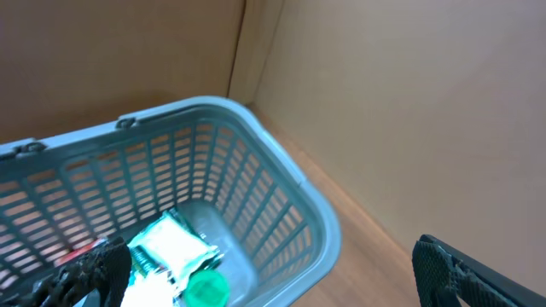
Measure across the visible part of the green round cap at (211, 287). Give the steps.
Real span ≈ 6.7 cm
Endpoints: (187, 287), (229, 287)
Apparent span = 229 − 187 = 42 px
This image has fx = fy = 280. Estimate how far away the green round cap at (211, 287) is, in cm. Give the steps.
Distance from the camera = focal length × real span ÷ apparent span = 280 × 6.7 ÷ 42 = 44.7 cm
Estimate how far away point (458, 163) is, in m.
0.506
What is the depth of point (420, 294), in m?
0.087
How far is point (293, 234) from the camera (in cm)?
39.1
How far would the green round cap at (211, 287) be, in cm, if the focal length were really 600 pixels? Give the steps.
Distance from the camera = focal length × real span ÷ apparent span = 600 × 6.7 ÷ 42 = 95.7 cm
